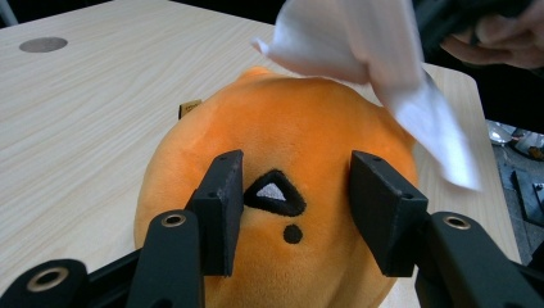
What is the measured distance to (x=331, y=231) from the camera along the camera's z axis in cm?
9.0

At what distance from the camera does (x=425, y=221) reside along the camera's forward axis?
0.223 feet

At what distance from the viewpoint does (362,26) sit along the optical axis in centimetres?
10.1

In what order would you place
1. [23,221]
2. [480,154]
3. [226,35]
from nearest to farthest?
[23,221], [480,154], [226,35]

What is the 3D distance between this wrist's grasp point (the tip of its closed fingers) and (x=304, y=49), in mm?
52

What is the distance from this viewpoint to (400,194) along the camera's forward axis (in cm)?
6.9

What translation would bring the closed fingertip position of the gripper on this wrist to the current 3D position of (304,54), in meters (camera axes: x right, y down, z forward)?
(0.004, -0.050, 0.008)

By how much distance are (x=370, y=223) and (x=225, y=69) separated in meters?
0.293

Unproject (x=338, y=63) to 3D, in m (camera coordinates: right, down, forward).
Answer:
(0.027, -0.036, 0.112)

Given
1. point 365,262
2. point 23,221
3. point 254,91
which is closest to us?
point 365,262

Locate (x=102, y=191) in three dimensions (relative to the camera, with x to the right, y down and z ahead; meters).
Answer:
(-0.116, 0.026, 0.190)

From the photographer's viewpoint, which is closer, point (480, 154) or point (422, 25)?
point (422, 25)

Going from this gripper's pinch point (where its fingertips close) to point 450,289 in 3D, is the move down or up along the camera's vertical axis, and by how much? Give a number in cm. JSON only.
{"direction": "down", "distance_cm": 1.8}

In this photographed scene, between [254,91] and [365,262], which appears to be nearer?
[365,262]

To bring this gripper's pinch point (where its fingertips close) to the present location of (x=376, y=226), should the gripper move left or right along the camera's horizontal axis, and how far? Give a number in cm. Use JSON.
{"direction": "right", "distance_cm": 1.9}

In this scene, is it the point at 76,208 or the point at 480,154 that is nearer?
the point at 76,208

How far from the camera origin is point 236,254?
88 mm

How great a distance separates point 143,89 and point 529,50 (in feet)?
1.050

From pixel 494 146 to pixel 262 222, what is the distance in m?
1.713

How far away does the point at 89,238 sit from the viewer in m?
0.165

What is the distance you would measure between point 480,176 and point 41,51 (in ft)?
1.591

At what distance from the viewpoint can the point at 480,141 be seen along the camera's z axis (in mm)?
274

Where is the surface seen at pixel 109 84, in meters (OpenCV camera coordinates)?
(-0.169, -0.073, 0.291)

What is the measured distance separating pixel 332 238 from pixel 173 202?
53 mm

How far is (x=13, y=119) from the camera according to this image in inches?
9.30

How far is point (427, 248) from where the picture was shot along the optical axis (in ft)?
0.216

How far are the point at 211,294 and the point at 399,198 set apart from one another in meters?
0.060
